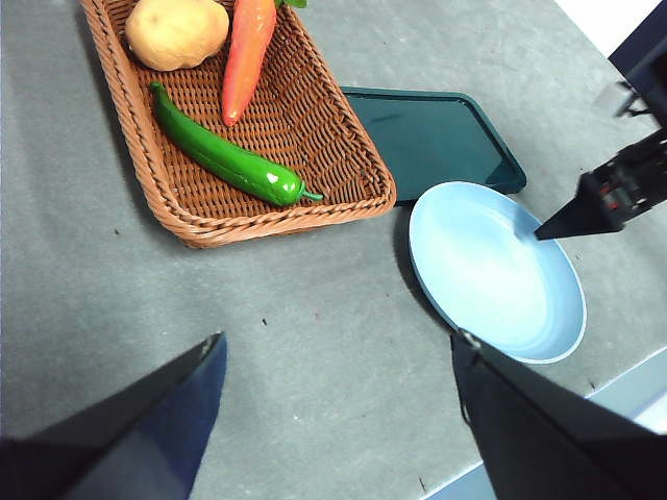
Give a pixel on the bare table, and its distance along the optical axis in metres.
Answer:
(313,345), 0.351 metres

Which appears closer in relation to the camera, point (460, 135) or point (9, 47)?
point (9, 47)

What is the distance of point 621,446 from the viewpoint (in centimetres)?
6.8

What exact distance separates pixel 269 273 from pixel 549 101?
58.5 cm

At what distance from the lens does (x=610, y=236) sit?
0.602 m

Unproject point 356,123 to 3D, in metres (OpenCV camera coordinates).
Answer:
(0.014, -0.110, 0.410)

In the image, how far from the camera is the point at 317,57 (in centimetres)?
44.4

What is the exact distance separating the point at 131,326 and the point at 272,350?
0.094 metres

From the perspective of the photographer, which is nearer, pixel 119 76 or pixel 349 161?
pixel 119 76

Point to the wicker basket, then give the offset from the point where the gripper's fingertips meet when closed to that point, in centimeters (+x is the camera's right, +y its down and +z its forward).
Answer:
[343,182], offset (0.2, -8.5, 27.3)

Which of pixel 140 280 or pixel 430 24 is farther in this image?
pixel 430 24

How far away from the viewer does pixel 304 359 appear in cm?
34.2

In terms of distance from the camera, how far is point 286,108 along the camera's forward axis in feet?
1.498

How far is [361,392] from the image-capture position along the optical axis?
0.347 meters

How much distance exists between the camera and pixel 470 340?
12.3 cm

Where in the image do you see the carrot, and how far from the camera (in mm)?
[248,57], 417 mm

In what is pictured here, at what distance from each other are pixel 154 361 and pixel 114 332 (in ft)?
0.103

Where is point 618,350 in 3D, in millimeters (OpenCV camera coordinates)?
(286, 103, 491)

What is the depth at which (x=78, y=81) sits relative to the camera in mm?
389

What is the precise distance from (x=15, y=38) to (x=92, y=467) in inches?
17.43

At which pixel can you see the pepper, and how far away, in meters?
(224, 156), 0.368 meters

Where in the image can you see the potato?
[174,31]
